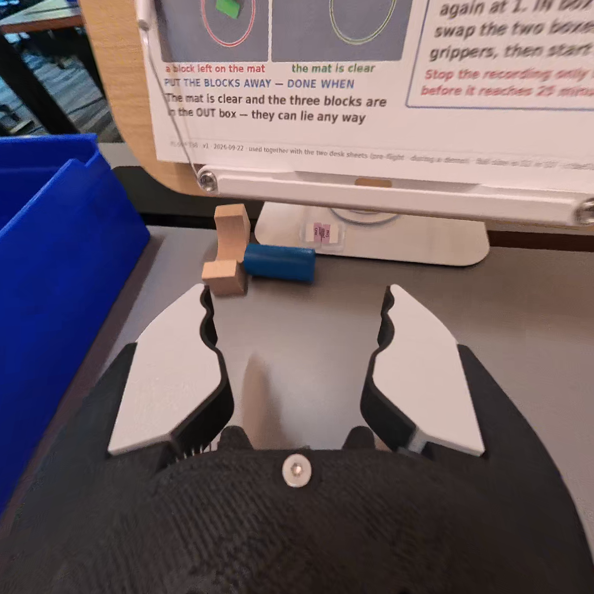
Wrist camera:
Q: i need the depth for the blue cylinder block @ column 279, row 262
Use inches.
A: 8.5 in
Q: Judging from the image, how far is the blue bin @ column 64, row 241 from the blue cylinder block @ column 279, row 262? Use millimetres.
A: 161 mm
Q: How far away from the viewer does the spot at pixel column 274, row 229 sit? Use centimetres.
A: 26.6 cm
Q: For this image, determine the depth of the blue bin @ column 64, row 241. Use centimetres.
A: 18.4 cm
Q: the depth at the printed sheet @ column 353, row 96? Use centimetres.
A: 12.3 cm
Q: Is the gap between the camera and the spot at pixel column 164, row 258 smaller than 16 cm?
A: no
